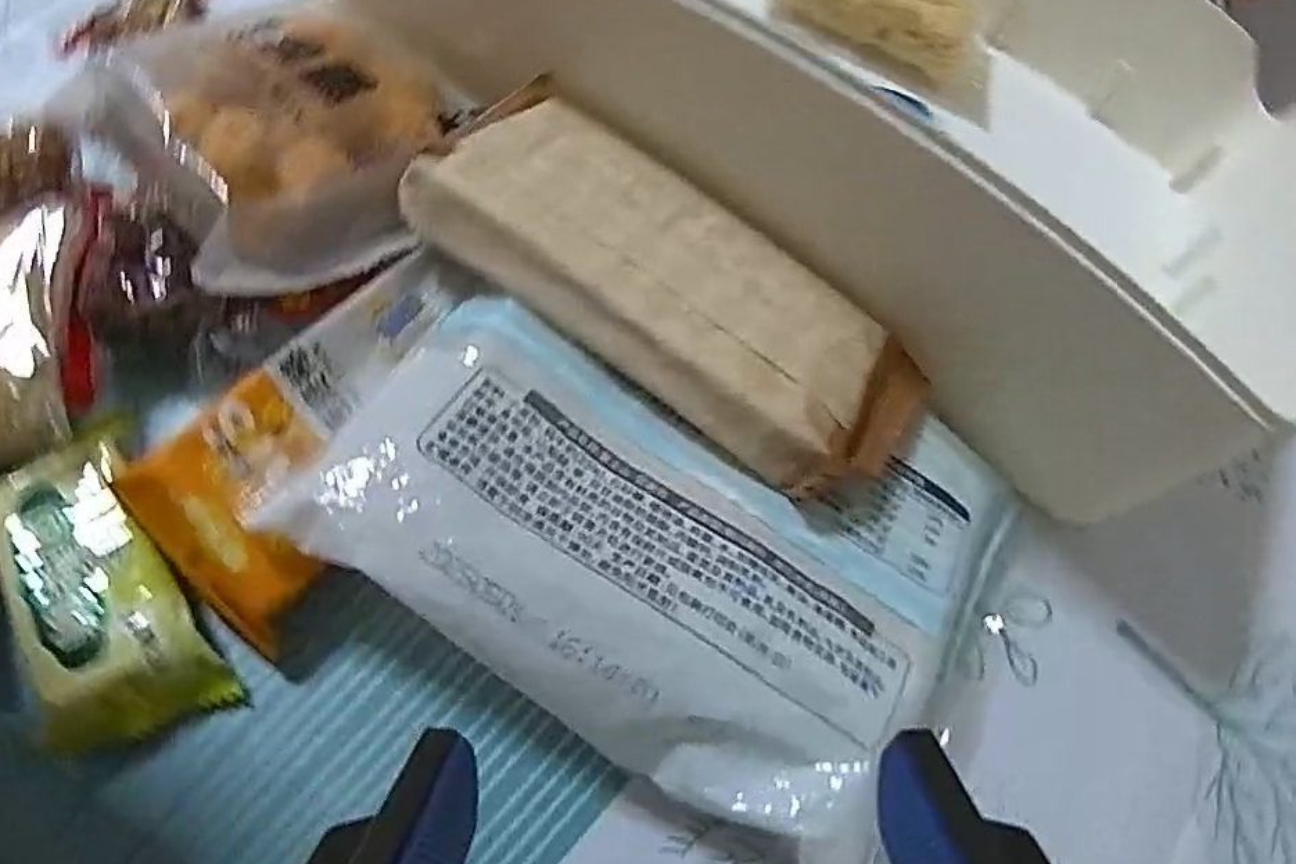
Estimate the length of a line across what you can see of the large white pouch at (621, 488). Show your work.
Real size ≈ 12.6 cm
Edge pixels: (414, 347), (930, 697)
Apparent size = √((930 − 414)² + (697 − 347)²) = 624 px
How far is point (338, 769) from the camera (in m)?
0.17
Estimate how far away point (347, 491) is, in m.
0.15
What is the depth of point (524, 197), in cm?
16.9
